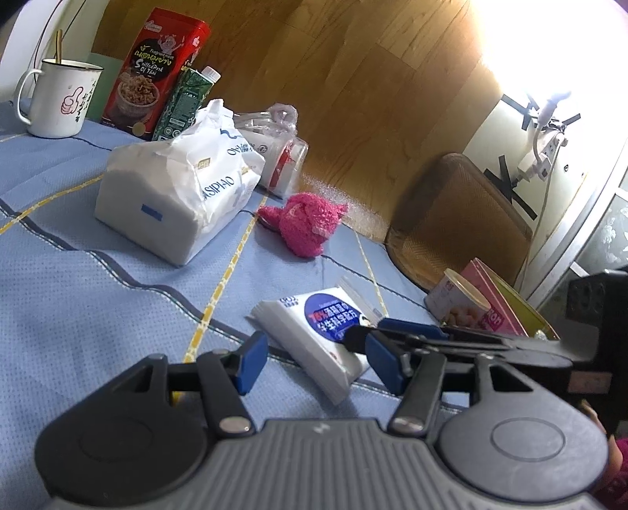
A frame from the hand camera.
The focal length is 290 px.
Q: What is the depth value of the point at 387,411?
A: Roughly 17.7 cm
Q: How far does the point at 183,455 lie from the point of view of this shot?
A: Roughly 4.5 cm
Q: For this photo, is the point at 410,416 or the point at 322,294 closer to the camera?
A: The point at 410,416
